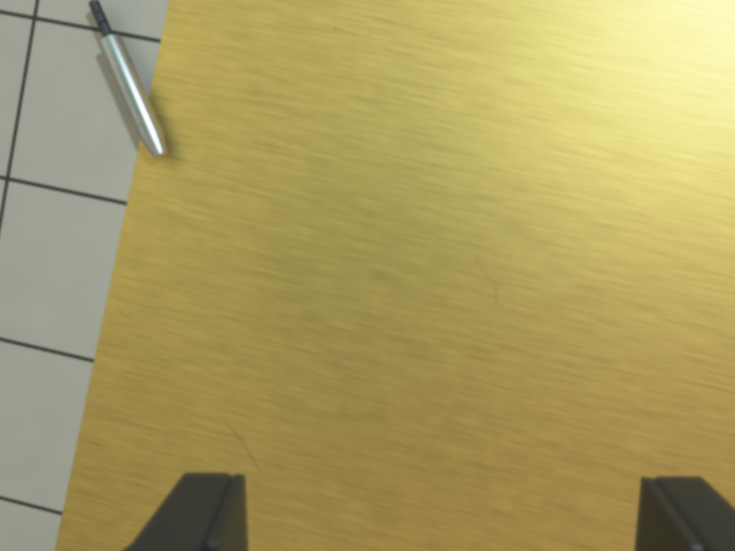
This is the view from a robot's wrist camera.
camera to point x=568, y=11 distance pls
(a) 105 centimetres
(b) 22 centimetres
(c) 48 centimetres
Answer:
b
Is the camera more than 13 centimetres away from the plug at x=129, y=84?
(a) No
(b) Yes
Answer:
b
Checking: how far is point x=465, y=305 from my camera right now?
(a) 23 centimetres
(b) 44 centimetres
(c) 12 centimetres
(d) 6 centimetres
Answer:
a
In this picture, how far from the camera is point x=536, y=51?
(a) 22 centimetres
(b) 11 centimetres
(c) 91 centimetres
(d) 45 centimetres
Answer:
a
The plug at x=129, y=84 and point x=654, y=265: distance?
(a) 4 centimetres
(b) 18 centimetres
(c) 11 centimetres
(d) 7 centimetres
Answer:
b
Say the depth of point x=370, y=78.
(a) 144 centimetres
(b) 23 centimetres
(c) 42 centimetres
(d) 78 centimetres
Answer:
b
